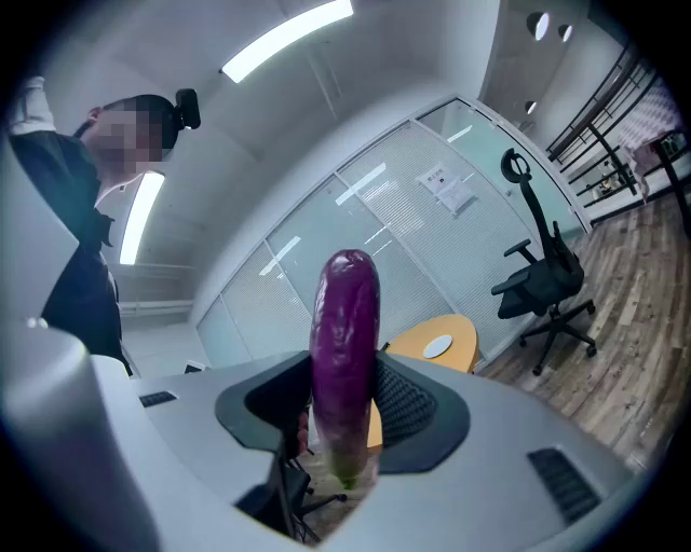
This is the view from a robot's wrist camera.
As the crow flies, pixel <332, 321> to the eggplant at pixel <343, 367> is 0.1 ft.
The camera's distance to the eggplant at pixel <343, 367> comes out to 0.3 ft.
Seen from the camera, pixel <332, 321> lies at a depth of 0.3 ft.
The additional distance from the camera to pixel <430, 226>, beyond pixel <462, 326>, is 2.1 ft.
